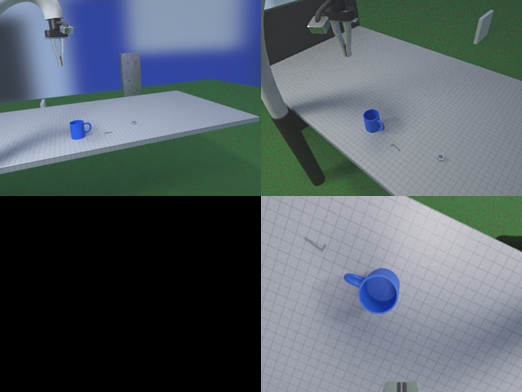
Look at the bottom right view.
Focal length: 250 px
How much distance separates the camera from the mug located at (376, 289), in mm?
roughly 509 mm
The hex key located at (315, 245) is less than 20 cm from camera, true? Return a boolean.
false
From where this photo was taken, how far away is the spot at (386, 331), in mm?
roughly 534 mm
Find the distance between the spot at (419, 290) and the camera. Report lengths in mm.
roughly 508 mm
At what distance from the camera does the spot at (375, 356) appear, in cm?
roughly 55.0 cm
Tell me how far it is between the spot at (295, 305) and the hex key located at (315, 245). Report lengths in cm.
roughly 13.5 cm
